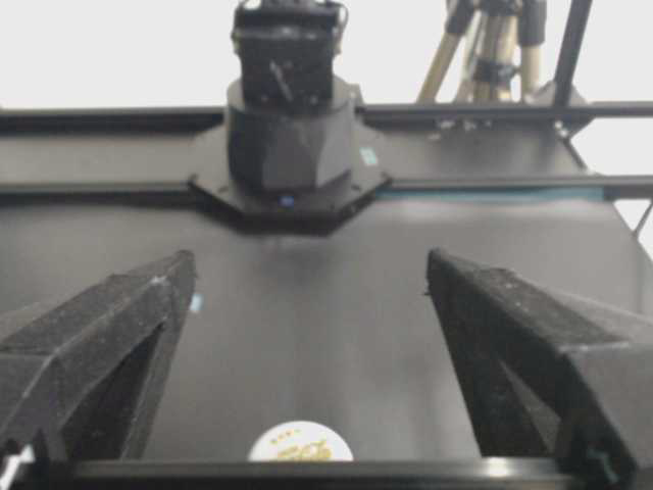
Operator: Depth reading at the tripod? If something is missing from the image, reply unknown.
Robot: 756 mm.
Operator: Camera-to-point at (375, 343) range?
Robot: 436 mm.
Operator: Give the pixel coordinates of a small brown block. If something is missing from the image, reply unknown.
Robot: unknown
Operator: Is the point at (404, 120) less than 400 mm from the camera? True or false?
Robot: False.
